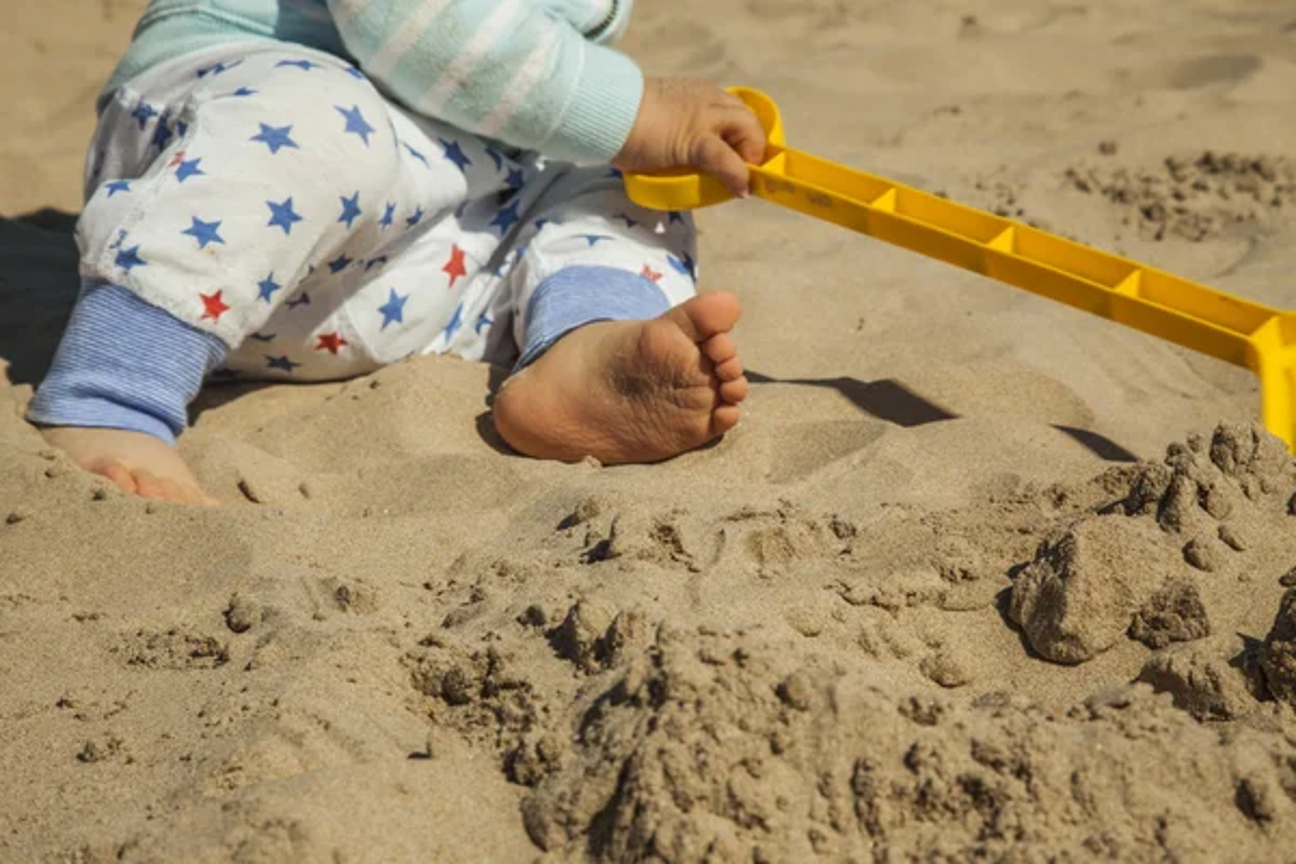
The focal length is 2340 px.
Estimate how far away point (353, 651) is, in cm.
87.4
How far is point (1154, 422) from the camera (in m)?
1.127
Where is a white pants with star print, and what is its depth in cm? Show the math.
Location: (342, 219)
Endpoints: (87, 176), (692, 275)
Span in the image = sqrt((692 - 87)^2 + (275 - 176)^2) = 613 px
True span: about 30.2 cm
Distance = focal length * true span / span in the image = 2340 * 30.2 / 613 = 115.3 cm
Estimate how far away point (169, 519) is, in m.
0.993
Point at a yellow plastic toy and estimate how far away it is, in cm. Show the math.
Location: (1009, 258)
Endpoints: (627, 180), (1294, 361)
Span in the image = sqrt((1294 - 627)^2 + (361 - 180)^2) = 691 px
True span: about 32.6 cm
Distance = focal length * true span / span in the image = 2340 * 32.6 / 691 = 110.4 cm
